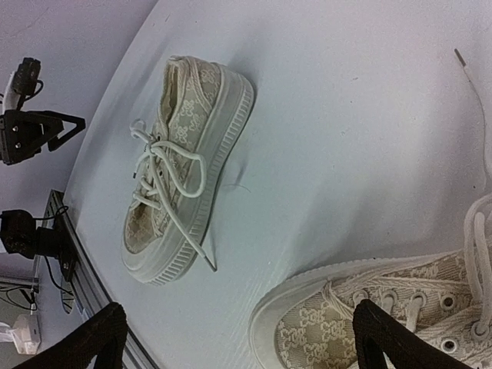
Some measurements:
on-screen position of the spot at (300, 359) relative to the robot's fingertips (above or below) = below
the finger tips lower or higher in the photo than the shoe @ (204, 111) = lower
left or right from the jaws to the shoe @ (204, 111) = left
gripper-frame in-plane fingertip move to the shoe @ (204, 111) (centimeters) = 3.5 to the left, 4.3 up
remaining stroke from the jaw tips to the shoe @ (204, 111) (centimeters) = 17.9
